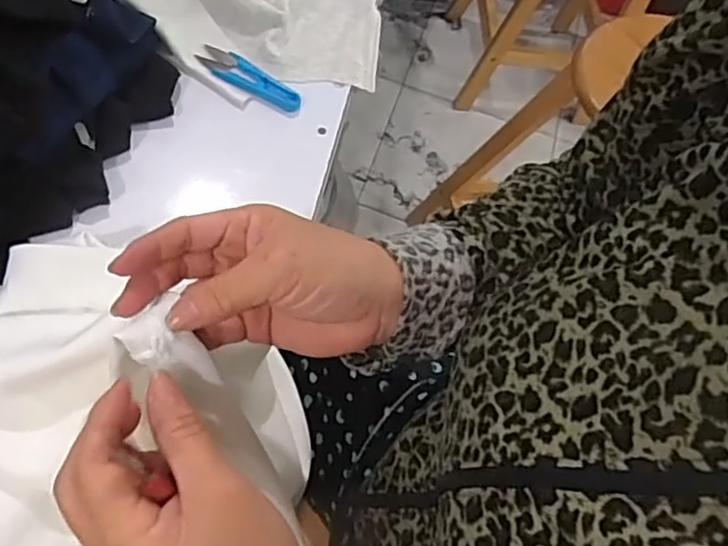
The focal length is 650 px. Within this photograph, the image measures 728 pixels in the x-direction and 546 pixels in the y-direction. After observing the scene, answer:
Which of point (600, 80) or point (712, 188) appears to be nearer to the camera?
point (712, 188)

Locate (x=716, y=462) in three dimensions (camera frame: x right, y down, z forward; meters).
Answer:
(0.109, 0.059, 0.241)

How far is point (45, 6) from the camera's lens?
44.2 centimetres

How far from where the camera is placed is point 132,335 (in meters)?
0.29

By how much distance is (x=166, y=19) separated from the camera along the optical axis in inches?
24.12

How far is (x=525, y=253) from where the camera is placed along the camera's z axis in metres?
0.38

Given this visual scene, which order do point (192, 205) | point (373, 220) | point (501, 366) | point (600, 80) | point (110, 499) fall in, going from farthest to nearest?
point (373, 220) → point (600, 80) → point (192, 205) → point (501, 366) → point (110, 499)

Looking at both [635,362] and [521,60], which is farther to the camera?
[521,60]

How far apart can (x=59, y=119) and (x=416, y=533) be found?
15.42 inches

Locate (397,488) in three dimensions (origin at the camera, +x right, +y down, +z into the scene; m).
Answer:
(0.016, 0.124, 0.407)

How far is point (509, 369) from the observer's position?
31.5 cm

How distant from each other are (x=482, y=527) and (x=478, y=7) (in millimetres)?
1716

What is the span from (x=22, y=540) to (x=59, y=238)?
240 mm

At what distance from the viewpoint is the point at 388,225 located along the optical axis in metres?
1.47

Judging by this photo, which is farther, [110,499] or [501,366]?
[501,366]

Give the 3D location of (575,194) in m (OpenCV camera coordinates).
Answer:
(0.114, -0.046, 0.389)

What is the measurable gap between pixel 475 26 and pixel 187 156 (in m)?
1.39

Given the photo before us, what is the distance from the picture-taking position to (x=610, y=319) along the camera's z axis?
0.28m

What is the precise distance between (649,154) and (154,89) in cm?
42.8

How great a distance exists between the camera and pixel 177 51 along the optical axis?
61.9cm

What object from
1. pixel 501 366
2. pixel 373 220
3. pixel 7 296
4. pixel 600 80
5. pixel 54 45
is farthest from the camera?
pixel 373 220

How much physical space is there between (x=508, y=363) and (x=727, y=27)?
157 millimetres

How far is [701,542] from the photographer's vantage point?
0.766ft
